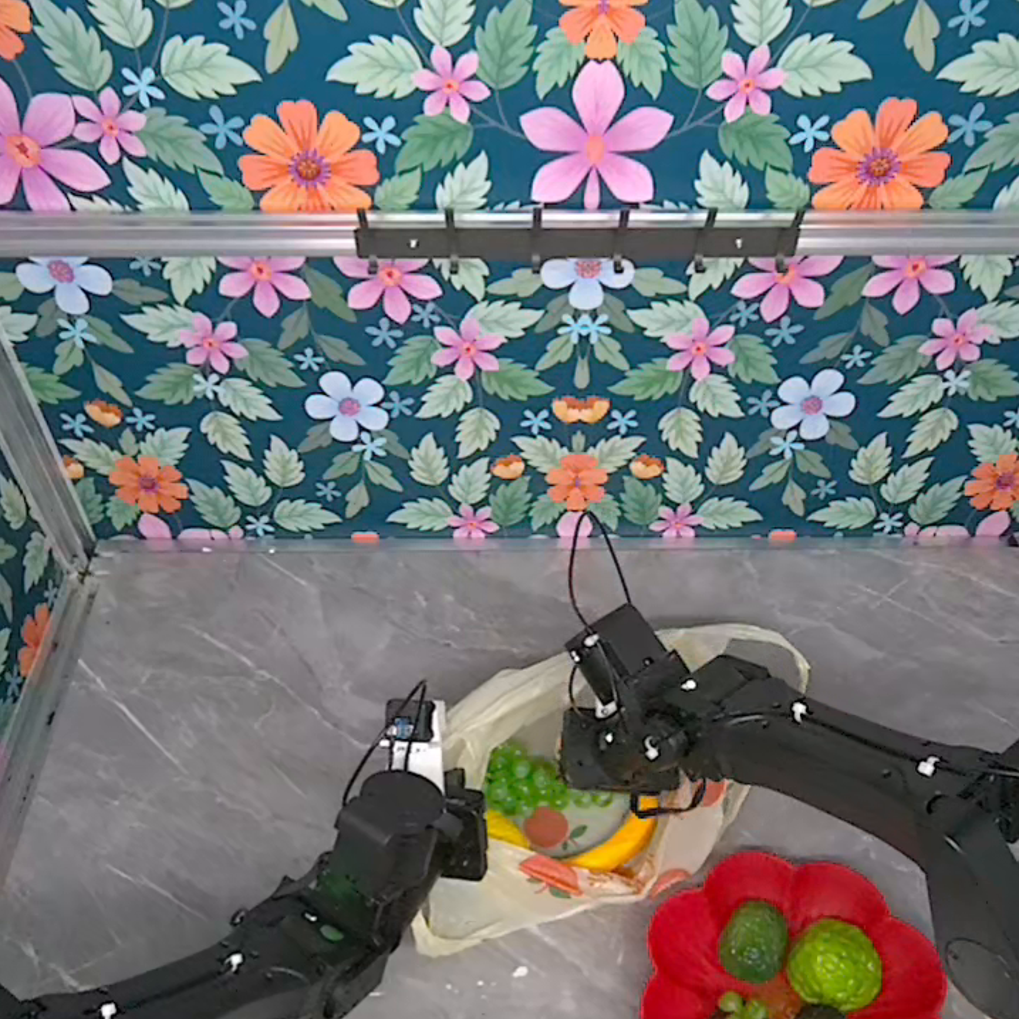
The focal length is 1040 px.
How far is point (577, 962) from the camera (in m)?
0.917
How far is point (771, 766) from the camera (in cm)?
65.7
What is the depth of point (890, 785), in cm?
58.3
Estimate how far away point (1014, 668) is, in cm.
113.2
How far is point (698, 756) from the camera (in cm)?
70.7
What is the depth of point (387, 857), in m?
0.675
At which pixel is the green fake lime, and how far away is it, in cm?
(833, 961), 84.7 cm
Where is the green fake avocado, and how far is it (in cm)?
(752, 937), 87.5 cm
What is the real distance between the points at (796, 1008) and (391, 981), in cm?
34.7
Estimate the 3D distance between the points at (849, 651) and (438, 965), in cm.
54.8
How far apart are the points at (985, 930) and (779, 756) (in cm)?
15.9
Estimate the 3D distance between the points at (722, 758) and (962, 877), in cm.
19.8
